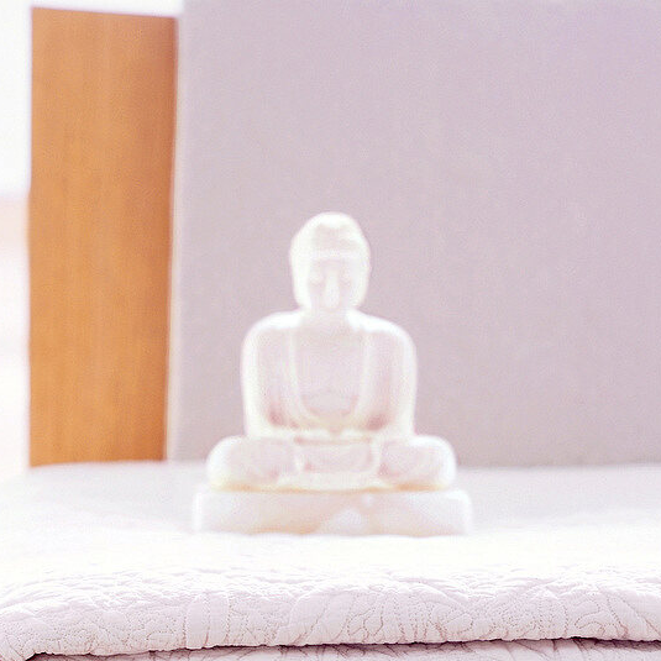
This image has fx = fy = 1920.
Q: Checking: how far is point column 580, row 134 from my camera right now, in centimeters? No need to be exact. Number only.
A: 114
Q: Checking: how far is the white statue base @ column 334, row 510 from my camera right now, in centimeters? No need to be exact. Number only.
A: 84
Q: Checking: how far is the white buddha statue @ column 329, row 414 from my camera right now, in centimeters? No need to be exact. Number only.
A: 88
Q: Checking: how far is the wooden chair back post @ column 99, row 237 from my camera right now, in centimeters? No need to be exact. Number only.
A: 118
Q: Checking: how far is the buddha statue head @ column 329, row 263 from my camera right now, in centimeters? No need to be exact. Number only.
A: 89
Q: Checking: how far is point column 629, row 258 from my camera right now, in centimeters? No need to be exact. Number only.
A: 113
